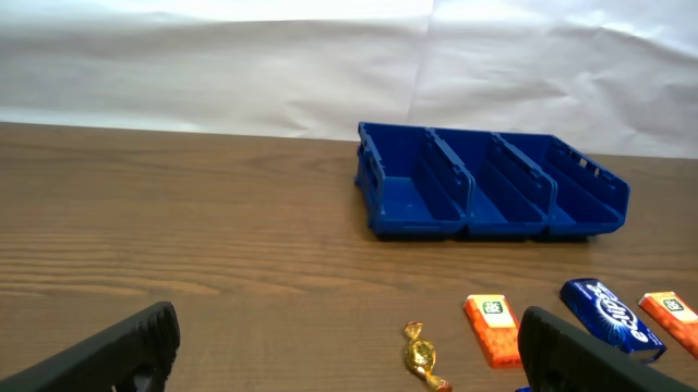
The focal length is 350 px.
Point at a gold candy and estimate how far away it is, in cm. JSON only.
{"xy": [420, 353], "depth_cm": 27.1}
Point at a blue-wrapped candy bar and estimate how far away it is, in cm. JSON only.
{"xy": [604, 315], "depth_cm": 30.4}
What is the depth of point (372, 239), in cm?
40.3
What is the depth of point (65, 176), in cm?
43.7
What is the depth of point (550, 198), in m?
0.391
